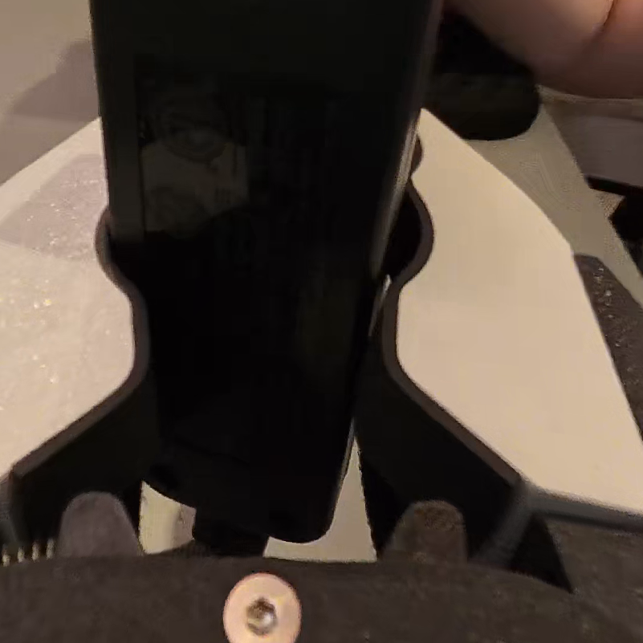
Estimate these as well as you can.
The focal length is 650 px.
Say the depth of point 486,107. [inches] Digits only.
14.2
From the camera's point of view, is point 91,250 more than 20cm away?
nope
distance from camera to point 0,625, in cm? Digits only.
5.4
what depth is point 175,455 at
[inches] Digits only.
4.5
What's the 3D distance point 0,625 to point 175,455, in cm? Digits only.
6.1
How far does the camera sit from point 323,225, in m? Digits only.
0.079
